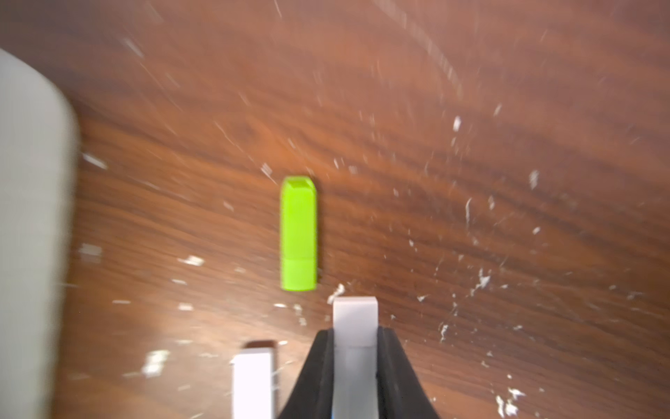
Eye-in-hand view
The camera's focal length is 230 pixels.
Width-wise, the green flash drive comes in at 2.2 centimetres.
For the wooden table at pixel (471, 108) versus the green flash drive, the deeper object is the wooden table.
